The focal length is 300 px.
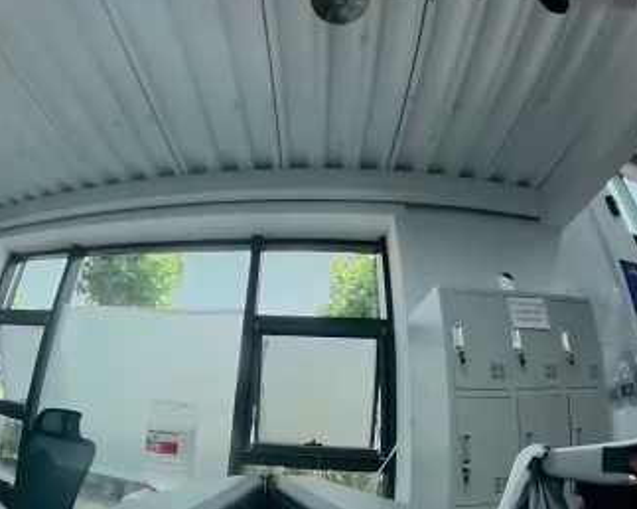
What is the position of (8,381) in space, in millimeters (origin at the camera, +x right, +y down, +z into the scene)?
(-2976, 1046, 1763)

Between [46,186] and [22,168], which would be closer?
[22,168]

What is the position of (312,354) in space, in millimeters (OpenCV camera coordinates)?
(-31, 718, 2090)

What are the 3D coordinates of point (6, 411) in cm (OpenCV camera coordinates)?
(-288.8, 128.3, 159.0)

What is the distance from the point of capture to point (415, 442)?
141.3 centimetres

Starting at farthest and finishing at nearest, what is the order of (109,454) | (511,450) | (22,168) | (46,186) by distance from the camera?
(46,186), (22,168), (109,454), (511,450)

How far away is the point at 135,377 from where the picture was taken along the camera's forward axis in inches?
74.29

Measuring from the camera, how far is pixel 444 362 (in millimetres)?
1264

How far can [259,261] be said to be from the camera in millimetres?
2391

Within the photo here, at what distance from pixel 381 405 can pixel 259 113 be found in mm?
2122

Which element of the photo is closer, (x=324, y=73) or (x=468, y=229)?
(x=324, y=73)

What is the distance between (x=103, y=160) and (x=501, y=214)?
10.748ft

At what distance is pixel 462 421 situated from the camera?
1117 millimetres

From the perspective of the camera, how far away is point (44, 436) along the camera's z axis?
112.3 centimetres

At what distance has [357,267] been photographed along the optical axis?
8.215 feet

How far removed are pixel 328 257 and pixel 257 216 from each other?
2.222 feet

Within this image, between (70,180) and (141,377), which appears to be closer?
(141,377)

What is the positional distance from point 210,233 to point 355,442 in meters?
2.035

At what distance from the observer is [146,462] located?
103.9cm

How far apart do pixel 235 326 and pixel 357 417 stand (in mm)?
1137

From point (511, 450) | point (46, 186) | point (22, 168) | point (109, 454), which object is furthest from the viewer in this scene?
point (46, 186)

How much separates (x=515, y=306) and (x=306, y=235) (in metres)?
1.626

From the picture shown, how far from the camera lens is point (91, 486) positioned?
1.426 m
